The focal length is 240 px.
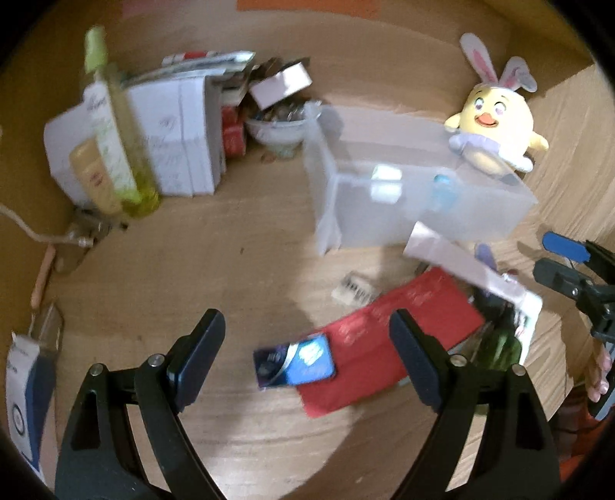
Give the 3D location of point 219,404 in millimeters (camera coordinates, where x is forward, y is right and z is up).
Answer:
(118, -56, -99)

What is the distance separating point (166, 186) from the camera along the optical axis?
0.230 m

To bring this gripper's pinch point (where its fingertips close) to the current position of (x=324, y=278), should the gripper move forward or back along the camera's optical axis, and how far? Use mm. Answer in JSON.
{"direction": "forward", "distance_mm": 55}

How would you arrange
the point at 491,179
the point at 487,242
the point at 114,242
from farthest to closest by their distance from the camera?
the point at 491,179 > the point at 487,242 > the point at 114,242

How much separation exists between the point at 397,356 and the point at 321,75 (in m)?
0.376

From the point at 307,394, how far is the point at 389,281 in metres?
0.111

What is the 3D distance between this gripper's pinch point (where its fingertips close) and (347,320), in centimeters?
3.3

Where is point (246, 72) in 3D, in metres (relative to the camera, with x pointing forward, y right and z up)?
(0.206, -0.069, 0.198)

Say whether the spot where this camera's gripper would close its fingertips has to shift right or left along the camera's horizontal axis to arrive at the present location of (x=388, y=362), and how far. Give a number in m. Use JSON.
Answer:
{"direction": "right", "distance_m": 0.048}

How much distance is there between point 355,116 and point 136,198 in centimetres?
26.8

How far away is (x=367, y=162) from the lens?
303 millimetres

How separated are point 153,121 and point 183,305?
6.88 inches

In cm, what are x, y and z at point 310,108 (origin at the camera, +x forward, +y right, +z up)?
(22.6, 0.4, 15.2)

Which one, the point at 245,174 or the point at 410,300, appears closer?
the point at 410,300

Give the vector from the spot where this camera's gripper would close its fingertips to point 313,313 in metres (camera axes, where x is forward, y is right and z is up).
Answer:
(0.035, 0.005, -0.012)

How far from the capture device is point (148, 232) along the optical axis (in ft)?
0.673

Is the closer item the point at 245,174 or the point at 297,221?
the point at 297,221

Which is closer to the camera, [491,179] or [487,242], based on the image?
[487,242]

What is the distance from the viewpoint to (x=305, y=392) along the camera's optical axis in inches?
4.84

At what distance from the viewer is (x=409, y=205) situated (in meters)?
0.167

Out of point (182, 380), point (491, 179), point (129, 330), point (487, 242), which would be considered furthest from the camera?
point (491, 179)

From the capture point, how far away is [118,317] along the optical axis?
145mm

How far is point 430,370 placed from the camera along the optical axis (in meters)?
0.065

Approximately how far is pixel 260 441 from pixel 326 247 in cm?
15.4

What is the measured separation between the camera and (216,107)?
0.674 ft

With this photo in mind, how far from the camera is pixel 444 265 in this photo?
6.23 inches

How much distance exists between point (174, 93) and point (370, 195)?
19.1cm
